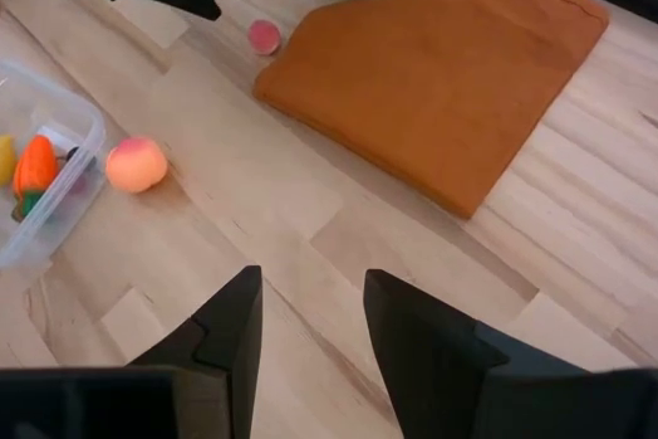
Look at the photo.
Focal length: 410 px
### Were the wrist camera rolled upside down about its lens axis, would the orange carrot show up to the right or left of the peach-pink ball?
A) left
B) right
B

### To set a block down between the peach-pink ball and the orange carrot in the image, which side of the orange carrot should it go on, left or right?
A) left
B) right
B

